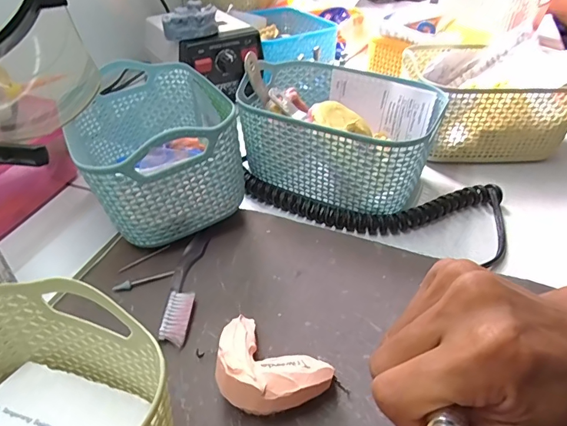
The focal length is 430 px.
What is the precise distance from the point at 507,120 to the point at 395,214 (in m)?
0.151

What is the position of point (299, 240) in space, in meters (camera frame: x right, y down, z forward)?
(0.013, 0.022, 0.343)

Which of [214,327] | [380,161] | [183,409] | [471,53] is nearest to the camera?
[183,409]

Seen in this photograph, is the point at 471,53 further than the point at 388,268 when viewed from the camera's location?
Yes

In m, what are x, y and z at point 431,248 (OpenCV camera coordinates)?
(0.118, 0.029, 0.342)

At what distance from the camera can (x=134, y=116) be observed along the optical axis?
41.9 centimetres

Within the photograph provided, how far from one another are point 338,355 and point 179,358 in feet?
0.321

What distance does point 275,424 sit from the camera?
23.2 centimetres

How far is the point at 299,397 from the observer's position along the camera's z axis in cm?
22.4

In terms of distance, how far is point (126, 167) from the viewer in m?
0.270

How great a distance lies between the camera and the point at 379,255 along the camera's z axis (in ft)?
1.090

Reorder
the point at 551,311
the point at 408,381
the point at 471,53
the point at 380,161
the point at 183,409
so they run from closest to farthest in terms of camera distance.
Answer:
the point at 408,381 < the point at 551,311 < the point at 183,409 < the point at 380,161 < the point at 471,53

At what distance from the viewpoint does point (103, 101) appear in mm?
400

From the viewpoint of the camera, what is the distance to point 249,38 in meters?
0.508

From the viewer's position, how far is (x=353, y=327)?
28.3 centimetres

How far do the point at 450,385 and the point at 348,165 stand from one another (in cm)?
20.8

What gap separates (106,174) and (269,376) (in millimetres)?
160

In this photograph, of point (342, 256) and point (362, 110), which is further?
point (362, 110)

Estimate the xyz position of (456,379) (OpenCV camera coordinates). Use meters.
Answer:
(0.061, 0.059, 0.152)

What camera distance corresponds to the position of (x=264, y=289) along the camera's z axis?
12.04 inches

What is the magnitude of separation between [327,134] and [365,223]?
0.081m

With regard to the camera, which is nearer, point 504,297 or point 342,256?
point 504,297
